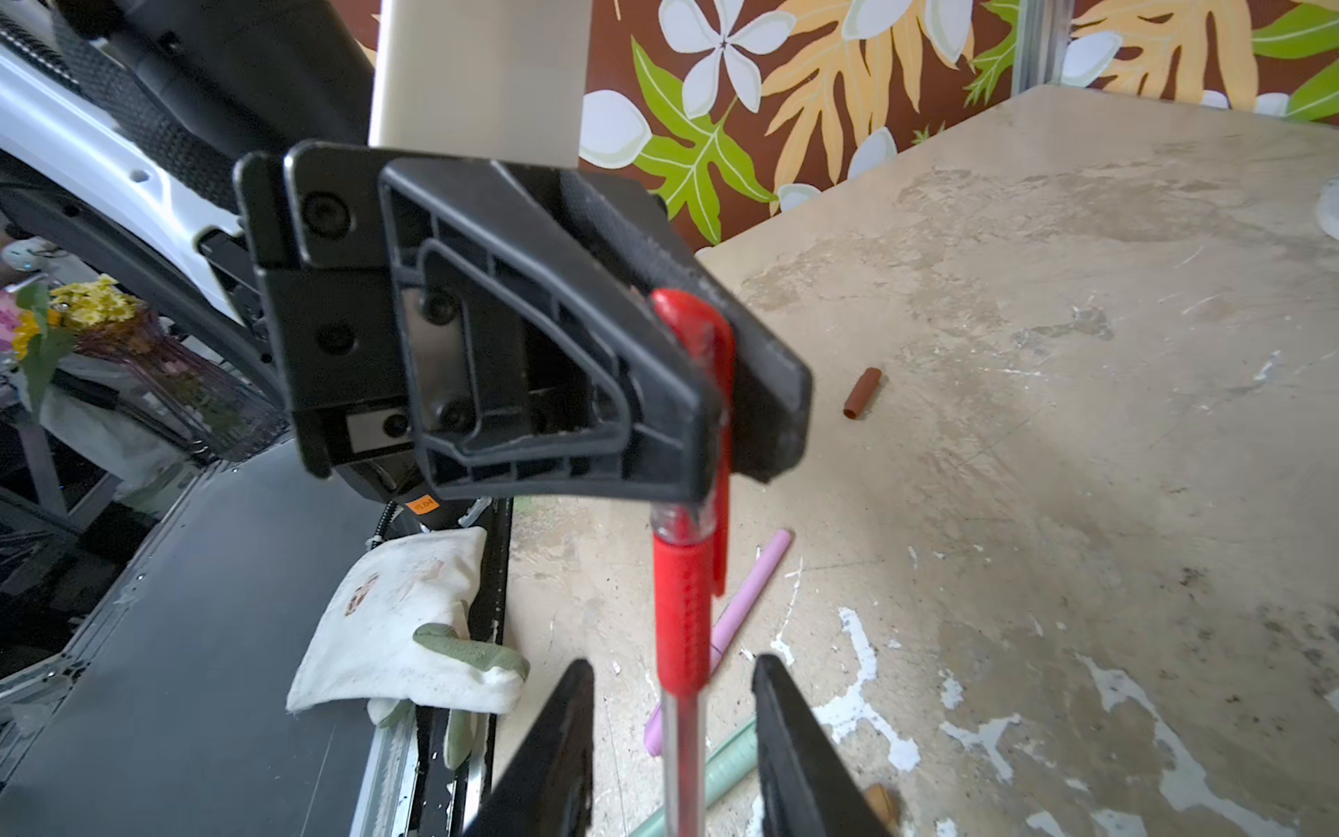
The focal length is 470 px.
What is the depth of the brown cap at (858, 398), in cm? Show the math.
True span ~ 4.4 cm
Edge pixels: (847, 418), (876, 368)
Span in the image = sqrt((876 - 847)**2 + (418 - 368)**2) = 58 px
Distance = focal length * true span / span in the image = 470 * 4.4 / 58 = 35.7 cm
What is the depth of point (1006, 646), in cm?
22.2
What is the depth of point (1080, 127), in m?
0.470
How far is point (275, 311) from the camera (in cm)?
9.0
